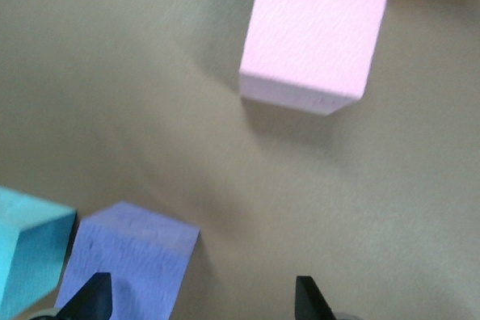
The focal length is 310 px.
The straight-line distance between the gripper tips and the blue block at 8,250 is 4.1 inches.
